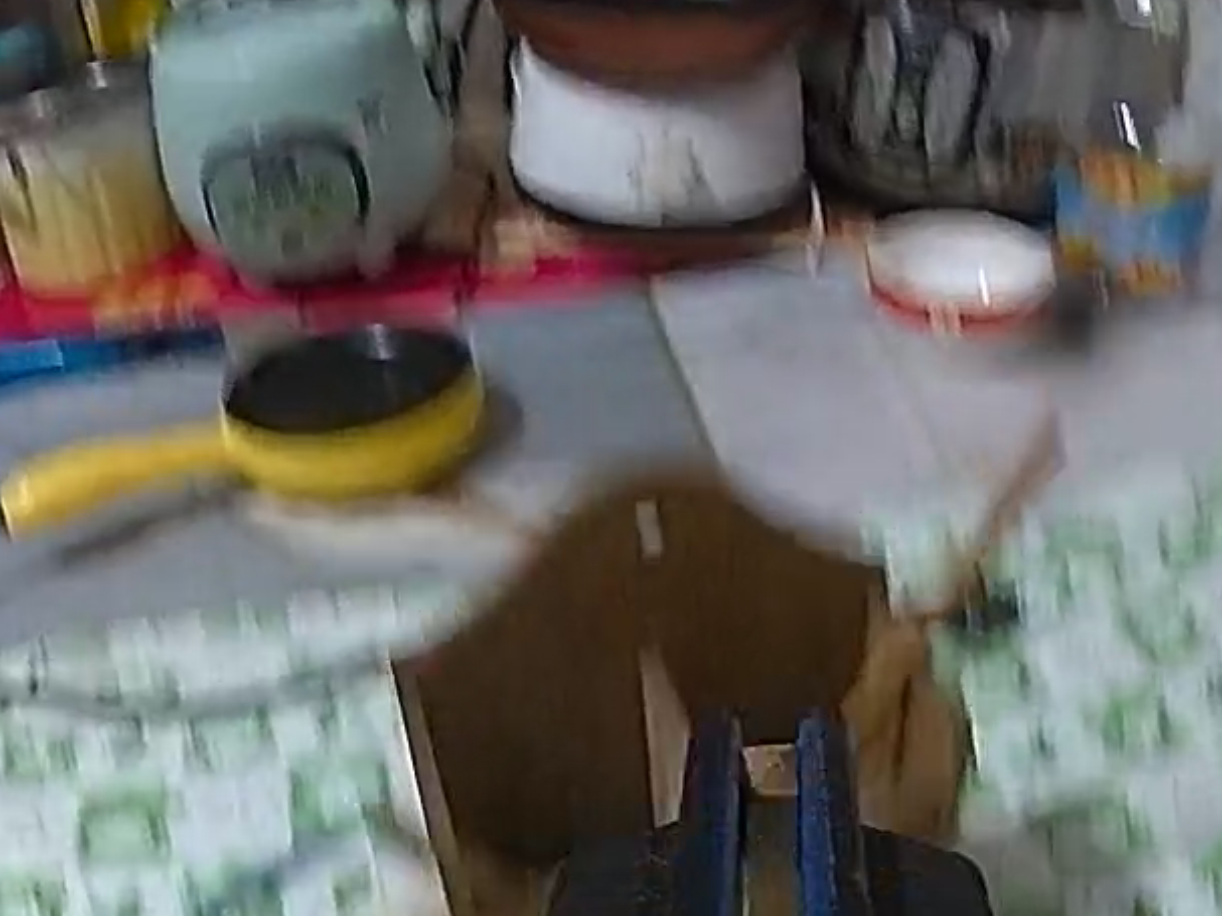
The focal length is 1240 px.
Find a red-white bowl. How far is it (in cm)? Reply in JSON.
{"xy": [947, 268], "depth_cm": 78.9}
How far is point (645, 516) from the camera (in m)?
0.322
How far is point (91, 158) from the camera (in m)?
0.796
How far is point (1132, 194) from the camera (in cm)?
79.5
